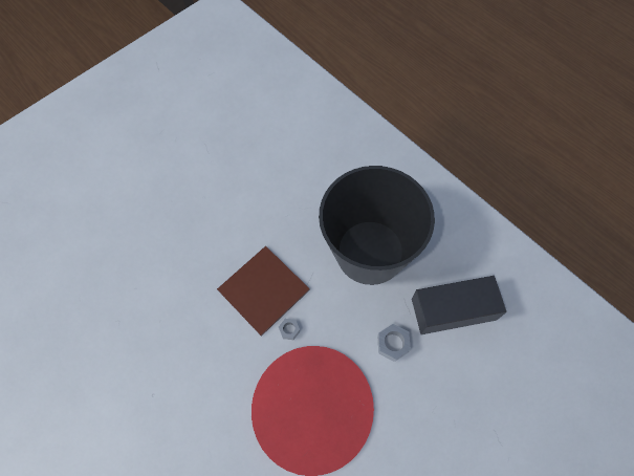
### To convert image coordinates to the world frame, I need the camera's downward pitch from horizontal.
67 deg

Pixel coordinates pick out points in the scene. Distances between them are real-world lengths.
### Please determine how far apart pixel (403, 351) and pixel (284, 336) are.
101 mm

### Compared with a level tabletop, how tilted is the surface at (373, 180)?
80 deg

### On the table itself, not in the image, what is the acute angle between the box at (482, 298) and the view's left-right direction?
10 deg

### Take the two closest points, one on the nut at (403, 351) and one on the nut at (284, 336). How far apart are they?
67 mm

